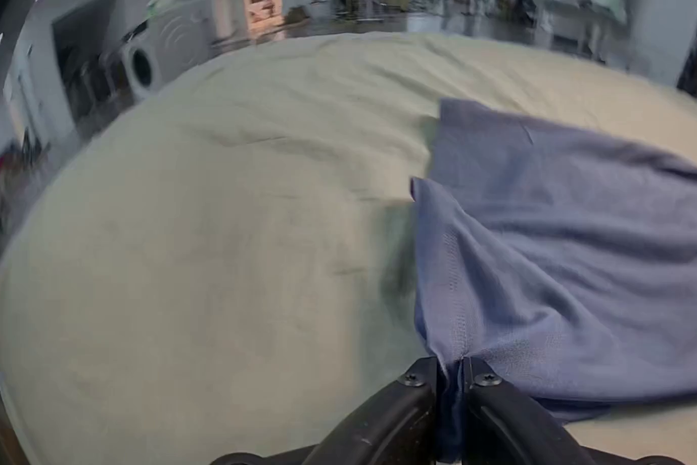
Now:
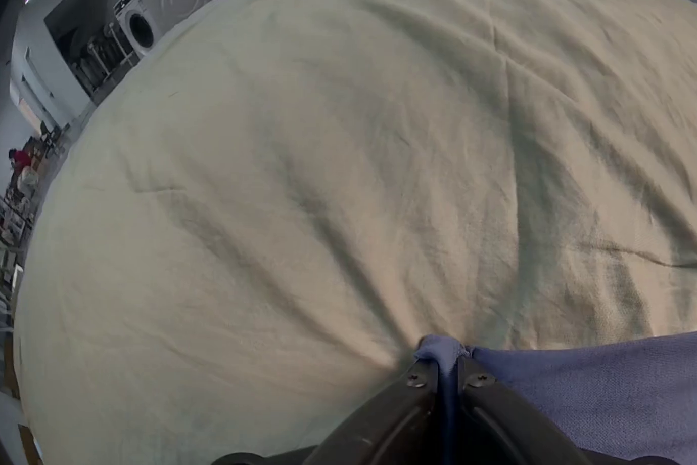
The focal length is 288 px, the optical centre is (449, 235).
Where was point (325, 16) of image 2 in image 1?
[370, 82]
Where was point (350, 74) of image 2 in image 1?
[402, 110]
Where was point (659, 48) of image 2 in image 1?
[566, 106]
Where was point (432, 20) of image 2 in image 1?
[437, 92]
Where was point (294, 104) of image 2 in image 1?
[375, 118]
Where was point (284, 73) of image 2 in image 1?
[359, 105]
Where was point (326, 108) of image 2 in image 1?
[394, 121]
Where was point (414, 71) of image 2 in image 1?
[435, 112]
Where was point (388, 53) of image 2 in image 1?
[419, 104]
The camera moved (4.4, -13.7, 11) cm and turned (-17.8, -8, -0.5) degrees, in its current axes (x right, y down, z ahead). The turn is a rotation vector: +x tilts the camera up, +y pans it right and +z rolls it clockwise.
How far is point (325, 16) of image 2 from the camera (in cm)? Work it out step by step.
Same point in image 1: (370, 82)
Lens distortion: too large to triangulate
Depth ≈ 19.0 cm
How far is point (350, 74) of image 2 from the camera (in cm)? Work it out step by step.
Same point in image 1: (402, 110)
Lens distortion: too large to triangulate
Depth ≈ 14.1 cm
